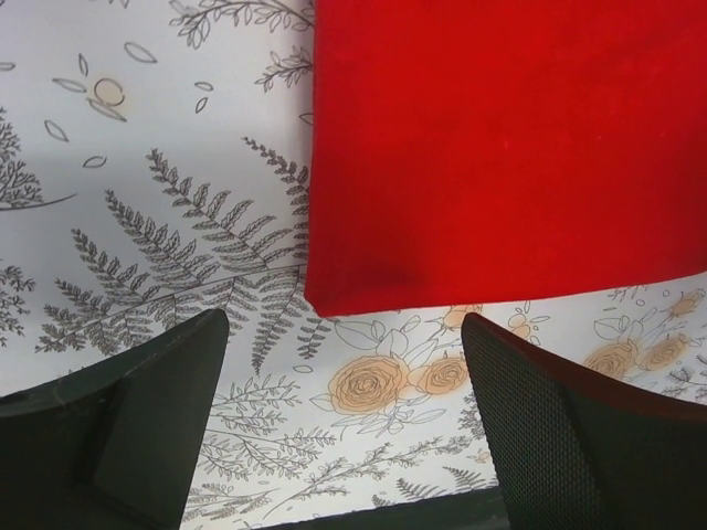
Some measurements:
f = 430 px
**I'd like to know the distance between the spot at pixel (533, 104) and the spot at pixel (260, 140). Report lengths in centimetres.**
9.2

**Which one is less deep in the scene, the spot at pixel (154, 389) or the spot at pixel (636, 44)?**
spot at pixel (154, 389)

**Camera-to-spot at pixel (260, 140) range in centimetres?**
13.7

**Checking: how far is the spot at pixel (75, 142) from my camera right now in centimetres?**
12.5

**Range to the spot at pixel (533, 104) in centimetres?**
14.5

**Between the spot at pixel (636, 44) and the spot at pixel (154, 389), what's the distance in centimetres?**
17.9

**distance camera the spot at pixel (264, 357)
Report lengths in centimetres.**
18.6

